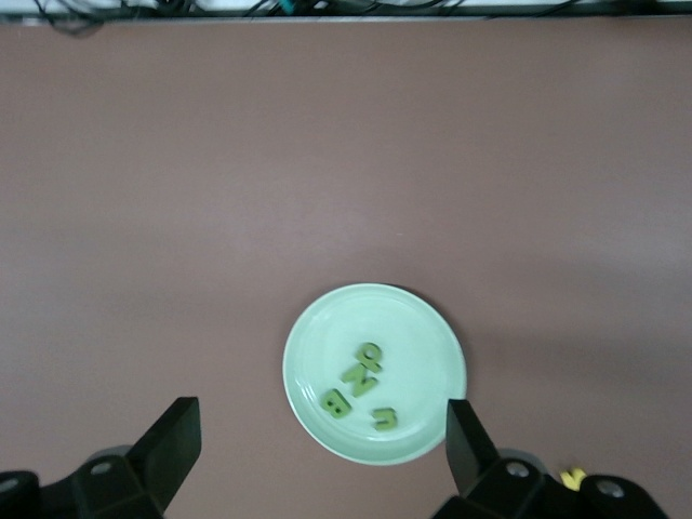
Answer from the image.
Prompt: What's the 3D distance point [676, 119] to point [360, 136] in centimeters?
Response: 31.7 centimetres

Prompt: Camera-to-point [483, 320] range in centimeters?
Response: 45.4 centimetres

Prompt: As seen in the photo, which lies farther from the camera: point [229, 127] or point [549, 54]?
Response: point [229, 127]

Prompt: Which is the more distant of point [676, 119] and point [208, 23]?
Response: point [208, 23]

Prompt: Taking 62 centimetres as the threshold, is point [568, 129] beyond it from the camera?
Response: nope

